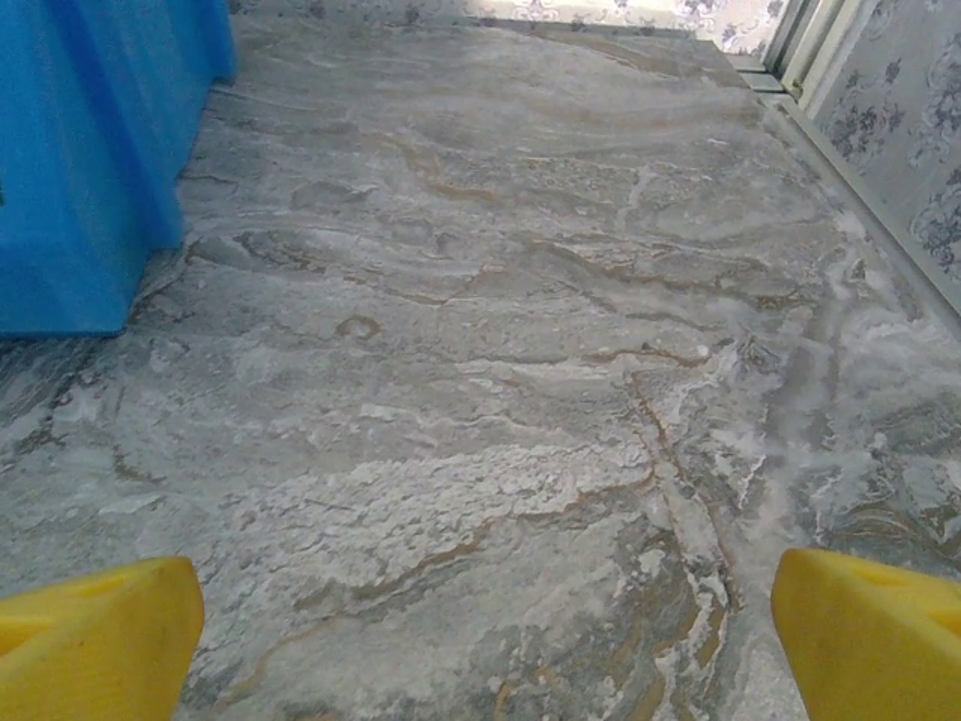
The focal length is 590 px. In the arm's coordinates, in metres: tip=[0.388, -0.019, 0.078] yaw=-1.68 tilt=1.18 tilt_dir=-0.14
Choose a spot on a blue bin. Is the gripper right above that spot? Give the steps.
Blue bin: at (105, 78)
Where the gripper would land: (467, 682)
Error right in the picture ~ -0.109 m
Error up in the picture ~ 0.134 m
Picture right, in the arm's axes = (cos(yaw), sin(yaw)) = (cos(-1.68), sin(-1.68)) = (-0.109, -0.994)
Picture up, in the arm's axes = (-sin(yaw), cos(yaw)) = (0.994, -0.109)
Move = error right * picture right + error up * picture up = -0.109 * (-0.109, -0.994) + 0.134 * (0.994, -0.109) = (0.145, 0.094) m
Goal = tip + move = (0.388, -0.019) + (0.145, 0.094) = (0.533, 0.075) m
Distance to move = sqrt(0.145**2 + 0.094**2) = 0.173 m
Lined up (within 0.02 m)? 0.173 >= 0.02, so no
